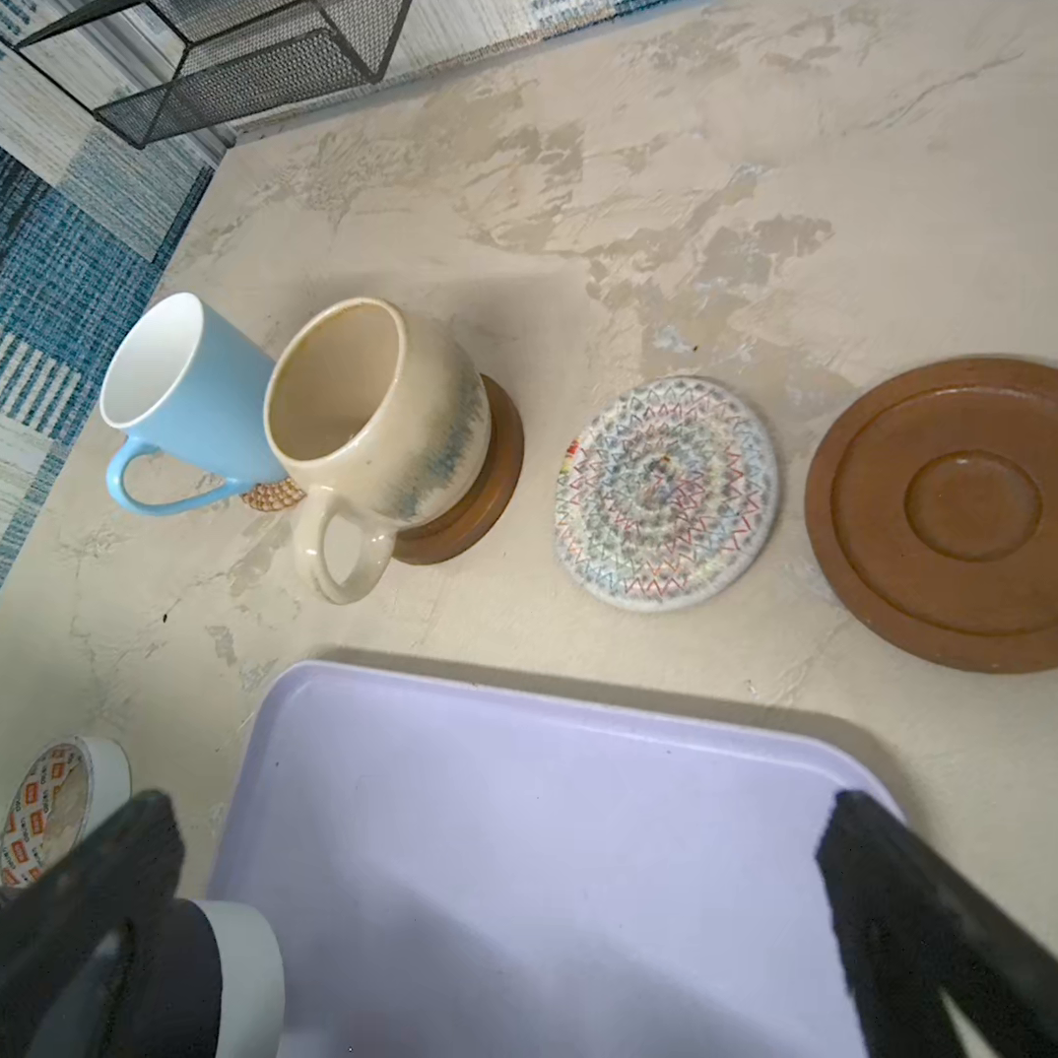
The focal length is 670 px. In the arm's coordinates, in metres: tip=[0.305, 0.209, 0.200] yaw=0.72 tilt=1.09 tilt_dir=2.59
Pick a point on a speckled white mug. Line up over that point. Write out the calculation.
Speckled white mug: pixel (369, 439)
Where the gripper would land: (764, 876)
Offset right in the image ≈ -0.117 m
Offset up in the image ≈ 0.150 m
Image right, in the arm's axes = (cos(yaw), sin(yaw)) = (cos(0.72), sin(0.72)) = (0.752, 0.659)
Image up, in the arm's axes = (-sin(yaw), cos(yaw)) = (-0.659, 0.752)
Move = offset right × image right + offset up × image up = -0.117 × (0.752, 0.659) + 0.150 × (-0.659, 0.752) = (-0.187, 0.036) m
New position = tip + move = (0.305, 0.209) + (-0.187, 0.036) = (0.118, 0.245) m
Distance to move = √((-0.187)² + 0.036²) = 0.190 m
Lined up to begin with (within 0.02 m)? 0.190 ≥ 0.02, so no
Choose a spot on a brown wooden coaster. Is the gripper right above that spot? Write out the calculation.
Brown wooden coaster: pixel (994, 489)
Where the gripper would land: (764, 876)
Offset right in the image ≈ 0.104 m
Offset up in the image ≈ 0.112 m
Image right, in the arm's axes = (cos(yaw), sin(yaw)) = (cos(0.72), sin(0.72)) = (0.752, 0.659)
Image up, in the arm's axes = (-sin(yaw), cos(yaw)) = (-0.659, 0.752)
Move = offset right × image right + offset up × image up = 0.104 × (0.752, 0.659) + 0.112 × (-0.659, 0.752) = (0.004, 0.153) m
New position = tip + move = (0.305, 0.209) + (0.004, 0.153) = (0.309, 0.362) m
Distance to move = √(0.004² + 0.153²) = 0.153 m
Lined up (within 0.02 m)? 0.153 ≥ 0.02, so no
